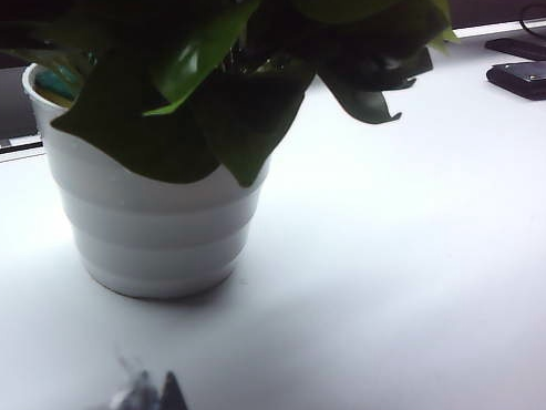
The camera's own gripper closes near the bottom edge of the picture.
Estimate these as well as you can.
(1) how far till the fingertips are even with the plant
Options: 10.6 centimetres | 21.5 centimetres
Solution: 10.6 centimetres
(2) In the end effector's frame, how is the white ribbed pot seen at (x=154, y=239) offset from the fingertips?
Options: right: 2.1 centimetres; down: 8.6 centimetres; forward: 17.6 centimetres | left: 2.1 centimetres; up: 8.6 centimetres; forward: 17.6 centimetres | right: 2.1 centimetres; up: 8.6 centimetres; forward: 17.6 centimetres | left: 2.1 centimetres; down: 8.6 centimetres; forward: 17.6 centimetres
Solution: left: 2.1 centimetres; down: 8.6 centimetres; forward: 17.6 centimetres
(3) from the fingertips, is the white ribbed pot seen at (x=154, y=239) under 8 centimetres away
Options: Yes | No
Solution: No
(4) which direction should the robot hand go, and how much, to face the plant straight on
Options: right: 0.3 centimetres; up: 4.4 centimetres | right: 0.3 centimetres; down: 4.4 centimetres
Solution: right: 0.3 centimetres; up: 4.4 centimetres
